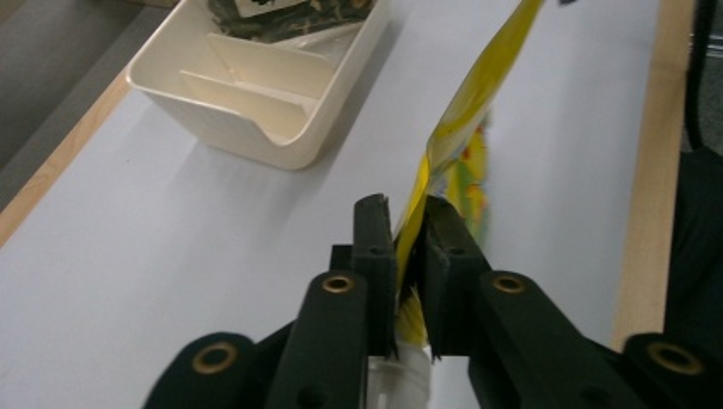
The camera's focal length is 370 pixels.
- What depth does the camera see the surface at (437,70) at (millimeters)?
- 351 millimeters.
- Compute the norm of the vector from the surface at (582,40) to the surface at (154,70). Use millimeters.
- 378 millimeters.
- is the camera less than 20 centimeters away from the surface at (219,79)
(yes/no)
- No.
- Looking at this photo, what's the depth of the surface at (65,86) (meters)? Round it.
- 1.38 meters.
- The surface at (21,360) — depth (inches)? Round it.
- 11 inches.
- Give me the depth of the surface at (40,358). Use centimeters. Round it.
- 29 centimeters.
